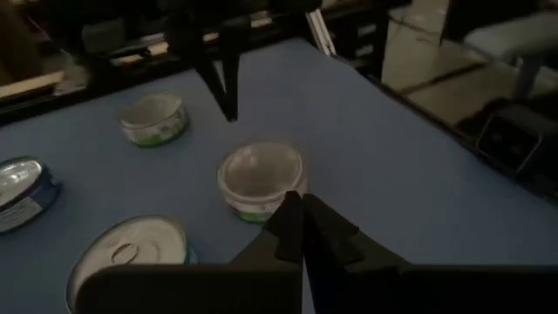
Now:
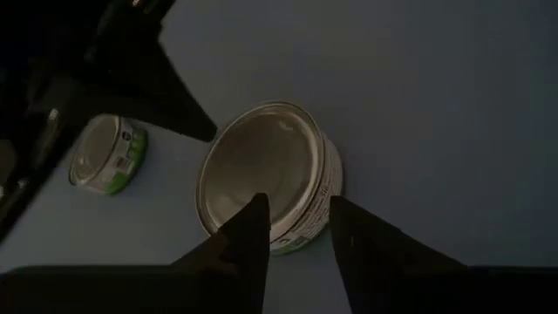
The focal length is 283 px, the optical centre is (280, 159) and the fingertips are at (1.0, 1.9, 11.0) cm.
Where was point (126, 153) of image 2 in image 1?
[172, 126]
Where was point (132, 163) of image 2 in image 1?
[170, 134]
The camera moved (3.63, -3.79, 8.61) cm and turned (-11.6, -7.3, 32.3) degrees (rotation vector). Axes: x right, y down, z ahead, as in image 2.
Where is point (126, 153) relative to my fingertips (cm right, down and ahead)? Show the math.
In image 1: (172, 126)
Lens distortion: small
Without the rotation = (172, 126) rotated by (11.6, 7.3, -32.3) degrees = (192, 125)
Shift in x = 192 - 126 = 66 px
Pixels from centre = 192 - 280 = -88 px
Depth = (focal length · move right - pixels from centre · move ahead) / shift = (283 · 3.63 - (-88) · 8.61) / 66 = (1027.29 - (-757.68)) / 66 = 1784.97 / 66 = 27.0 cm
Right of the camera = (x - centre x) · depth / focal length = (126 - 280) · 27.0 / 283 = -14.7 cm
Down from the camera = (y - centre y) · depth / focal length = (153 - 159) · 27.0 / 283 = -0.6 cm
Offset = (right, down, depth) - fingertips = (-14.7, -0.6, 27.0) - (1.0, 1.9, 11.0) = (-15.7, -2.5, 16.0) cm
Would closing now pinch that exact spot? no
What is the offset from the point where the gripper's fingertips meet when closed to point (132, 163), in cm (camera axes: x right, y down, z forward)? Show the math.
In image 1: (170, 134)
Lens distortion: small
Without the rotation = (170, 134) rotated by (11.6, 7.3, -32.3) degrees = (195, 132)
Shift in x = 195 - 132 = 63 px
Pixels from centre = 195 - 280 = -85 px
Depth = (focal length · move right - pixels from centre · move ahead) / shift = (283 · 3.63 - (-85) · 8.61) / 63 = (1027.29 - (-731.85)) / 63 = 1759.14 / 63 = 27.9 cm
Right of the camera ≈ -14.8 cm
Down from the camera ≈ 0.4 cm
Offset = (right, down, depth) - fingertips = (-14.8, 0.4, 27.9) - (1.0, 1.9, 11.0) = (-15.8, -1.5, 16.9) cm
Would closing now pinch that exact spot? no
